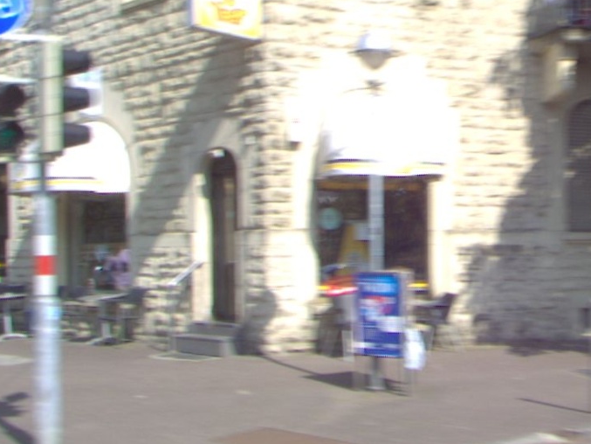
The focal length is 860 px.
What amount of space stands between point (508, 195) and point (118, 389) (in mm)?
6185

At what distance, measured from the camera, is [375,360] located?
30.2 feet

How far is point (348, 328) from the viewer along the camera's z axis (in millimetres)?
11277

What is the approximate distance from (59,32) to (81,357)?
6.31 m

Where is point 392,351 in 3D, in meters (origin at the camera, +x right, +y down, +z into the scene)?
(1.02, 1.31, 8.99)

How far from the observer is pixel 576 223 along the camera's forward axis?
510 inches

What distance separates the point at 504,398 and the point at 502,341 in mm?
4148

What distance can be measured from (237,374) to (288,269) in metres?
1.97

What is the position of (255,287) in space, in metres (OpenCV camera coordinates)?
(-0.51, 0.86, 12.00)

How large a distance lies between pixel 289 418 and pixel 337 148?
171 inches

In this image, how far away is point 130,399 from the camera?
9189 mm

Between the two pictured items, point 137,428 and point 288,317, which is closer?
point 137,428

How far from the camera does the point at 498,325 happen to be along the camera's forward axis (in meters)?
12.4

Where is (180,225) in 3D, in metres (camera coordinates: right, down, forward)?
(-1.64, 0.05, 13.41)

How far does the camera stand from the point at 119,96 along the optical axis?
48.3 feet

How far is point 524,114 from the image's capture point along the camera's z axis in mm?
12690

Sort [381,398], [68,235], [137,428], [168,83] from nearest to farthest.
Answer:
[137,428] → [381,398] → [168,83] → [68,235]

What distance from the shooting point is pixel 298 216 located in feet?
39.3

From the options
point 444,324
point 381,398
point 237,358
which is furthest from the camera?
point 444,324

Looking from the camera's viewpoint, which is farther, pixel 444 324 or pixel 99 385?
pixel 444 324

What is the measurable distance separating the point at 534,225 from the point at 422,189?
10.6ft

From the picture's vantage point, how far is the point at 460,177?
41.0 ft
